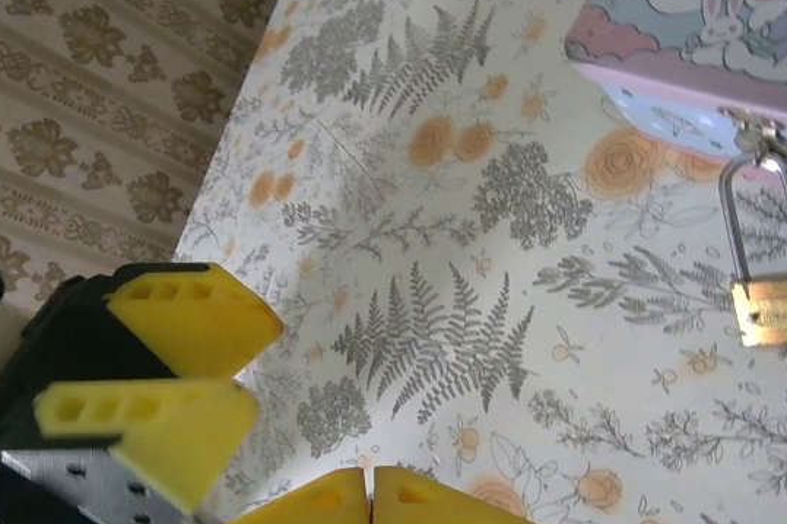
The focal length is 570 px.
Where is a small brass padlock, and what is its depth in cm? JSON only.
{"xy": [777, 310], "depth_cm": 20.9}
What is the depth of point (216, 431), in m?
0.17
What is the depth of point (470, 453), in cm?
30.2
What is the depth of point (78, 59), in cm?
64.3
